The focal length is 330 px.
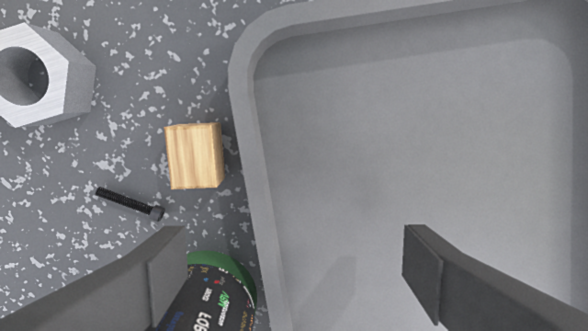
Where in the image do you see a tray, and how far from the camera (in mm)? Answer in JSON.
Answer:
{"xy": [411, 149], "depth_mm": 165}

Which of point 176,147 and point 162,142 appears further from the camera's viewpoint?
point 162,142

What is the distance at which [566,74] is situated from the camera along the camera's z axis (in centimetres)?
15.9

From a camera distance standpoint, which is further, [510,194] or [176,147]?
[510,194]

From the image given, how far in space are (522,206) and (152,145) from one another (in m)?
0.193

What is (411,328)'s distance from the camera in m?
0.184

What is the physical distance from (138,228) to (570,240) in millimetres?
229

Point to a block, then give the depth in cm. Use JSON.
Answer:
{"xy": [195, 155], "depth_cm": 14.5}

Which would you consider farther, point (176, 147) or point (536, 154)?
point (536, 154)

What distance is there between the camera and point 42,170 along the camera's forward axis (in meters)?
0.168

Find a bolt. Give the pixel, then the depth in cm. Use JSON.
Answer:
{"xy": [131, 203], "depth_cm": 16.6}

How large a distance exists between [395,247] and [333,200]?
0.139ft

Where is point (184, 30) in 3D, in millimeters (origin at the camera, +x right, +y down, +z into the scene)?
(-52, -64, 156)

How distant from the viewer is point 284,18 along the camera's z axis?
0.131m

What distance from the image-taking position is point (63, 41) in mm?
152

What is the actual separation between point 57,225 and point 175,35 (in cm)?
11.7

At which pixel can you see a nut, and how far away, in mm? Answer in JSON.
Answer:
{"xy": [62, 69], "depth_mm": 139}

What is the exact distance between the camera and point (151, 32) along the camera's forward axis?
15.6cm

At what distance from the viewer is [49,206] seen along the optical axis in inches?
6.75

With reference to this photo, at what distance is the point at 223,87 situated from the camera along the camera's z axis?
161 mm

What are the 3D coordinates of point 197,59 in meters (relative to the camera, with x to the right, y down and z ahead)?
(-0.046, -0.051, 0.159)
